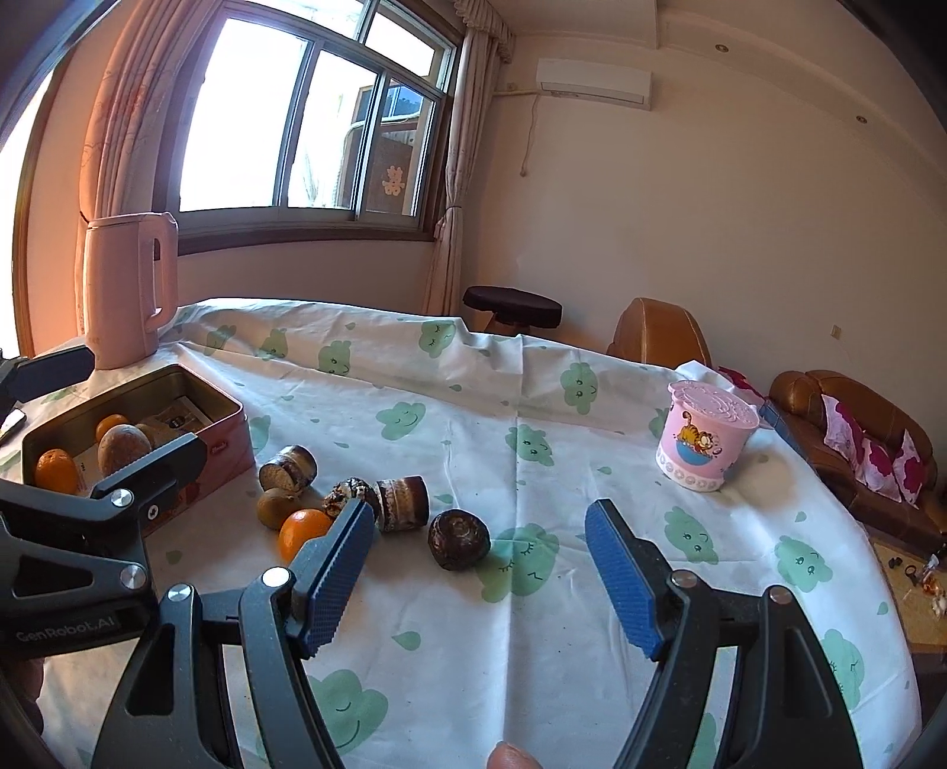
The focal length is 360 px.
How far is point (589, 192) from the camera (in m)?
2.012
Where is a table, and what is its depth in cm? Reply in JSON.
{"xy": [533, 622], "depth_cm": 17.2}
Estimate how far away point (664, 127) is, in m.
1.616
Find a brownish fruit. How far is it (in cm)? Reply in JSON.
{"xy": [274, 506], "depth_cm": 18.9}
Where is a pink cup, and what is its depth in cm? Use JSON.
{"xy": [705, 440], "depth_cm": 28.5}
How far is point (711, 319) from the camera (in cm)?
198.5
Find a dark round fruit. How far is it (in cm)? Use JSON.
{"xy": [459, 539], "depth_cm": 19.8}
